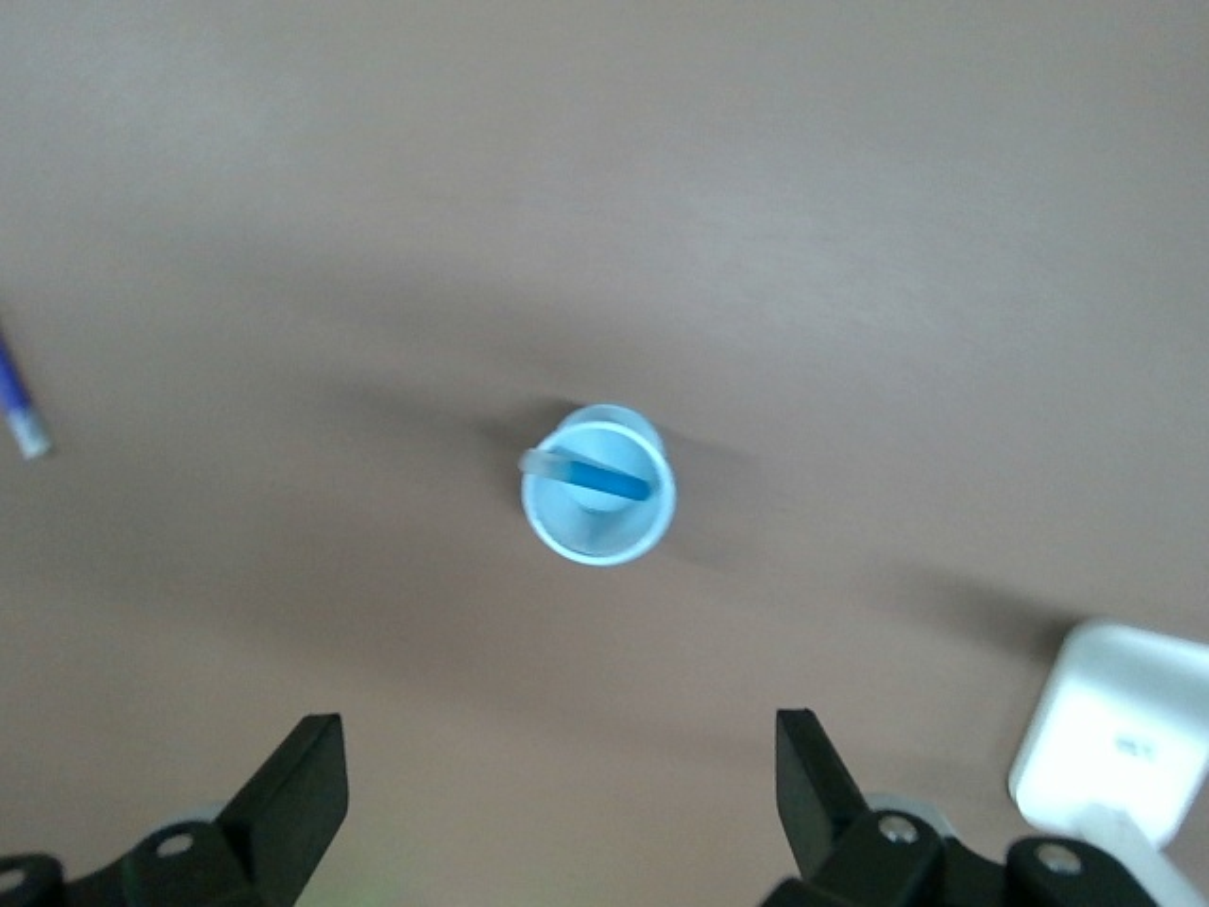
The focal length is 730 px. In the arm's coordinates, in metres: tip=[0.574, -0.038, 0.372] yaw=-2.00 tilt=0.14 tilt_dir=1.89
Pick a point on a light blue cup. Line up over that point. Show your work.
Light blue cup: pixel (594, 528)
Spot straight below the gripper: (641, 436)
Offset right in the picture ≈ -0.032 m
Offset up in the picture ≈ -0.061 m
Picture right, in the arm's axes = (cos(yaw), sin(yaw)) = (cos(-2.00), sin(-2.00)) = (-0.416, -0.909)
Picture up, in the arm's axes = (-sin(yaw), cos(yaw)) = (0.909, -0.416)
Move = offset right × picture right + offset up × picture up = -0.032 × (-0.416, -0.909) + (-0.061) × (0.909, -0.416) = (-0.042, 0.054) m
Target = tip + move = (0.574, -0.038) + (-0.042, 0.054) = (0.532, 0.016) m
Length of the move = √((-0.042)² + 0.054²) = 0.068 m
Lined up before the move (within 0.02 m)? 0.068 ≥ 0.02, so no
